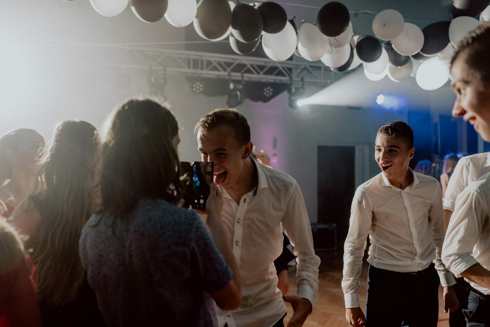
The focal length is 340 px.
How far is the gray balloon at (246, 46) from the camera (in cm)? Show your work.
Opposite edges: (228, 38), (259, 42)
Actual size ≈ 35.5 cm
Size in pixels = sqrt((259 - 228)^2 + (42 - 38)^2) = 31 px
Distance = focal length * actual size / size in pixels = 340 * 35.5 / 31 = 389.4 cm
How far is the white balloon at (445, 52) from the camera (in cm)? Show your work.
Opposite edges: (439, 59), (453, 46)
Actual size ≈ 23.8 cm
Size in pixels = sqrt((453 - 439)^2 + (59 - 46)^2) = 19 px
Distance = focal length * actual size / size in pixels = 340 * 23.8 / 19 = 425.9 cm
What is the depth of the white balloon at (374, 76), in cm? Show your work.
Opposite edges: (364, 73), (387, 71)
Actual size ≈ 34.0 cm
Size in pixels = sqrt((387 - 364)^2 + (73 - 71)^2) = 23 px
Distance = focal length * actual size / size in pixels = 340 * 34.0 / 23 = 502.6 cm
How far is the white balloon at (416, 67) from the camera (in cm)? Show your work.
Opposite edges: (417, 60), (413, 77)
Actual size ≈ 25.8 cm
Size in pixels = sqrt((417 - 413)^2 + (77 - 60)^2) = 17 px
Distance = focal length * actual size / size in pixels = 340 * 25.8 / 17 = 516.0 cm
